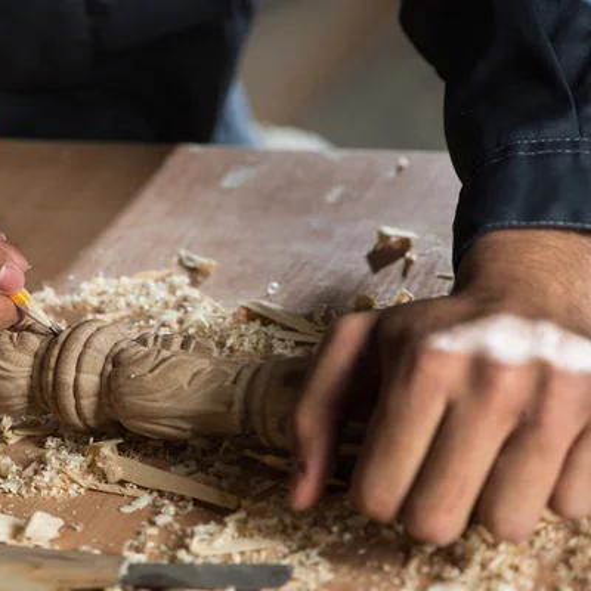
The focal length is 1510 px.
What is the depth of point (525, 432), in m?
0.547
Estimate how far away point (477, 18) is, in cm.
69.5
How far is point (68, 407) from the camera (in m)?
0.641
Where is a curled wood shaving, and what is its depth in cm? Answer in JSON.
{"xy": [155, 477], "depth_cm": 63.0}
